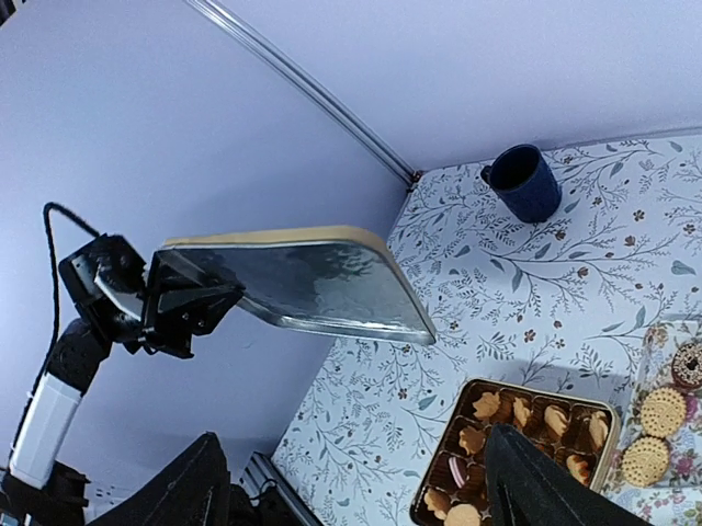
**Ignoring the half of the frame that the round golden cookie at 664,408 is in, which half remains to look at, right or left?**
left

**To push the round golden cookie at 664,408 off the farther of the photo's left and right edges, which side of it do I poke, left or right?**
right

